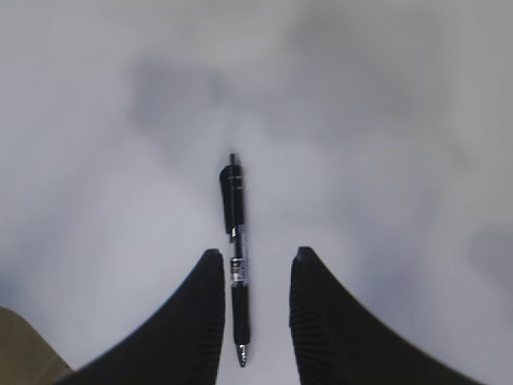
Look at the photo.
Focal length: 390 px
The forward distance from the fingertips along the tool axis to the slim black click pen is 12.3 cm.
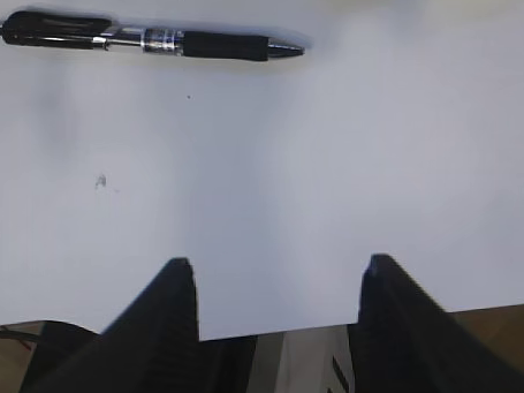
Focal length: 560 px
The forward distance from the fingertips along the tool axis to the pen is 15.6 cm.
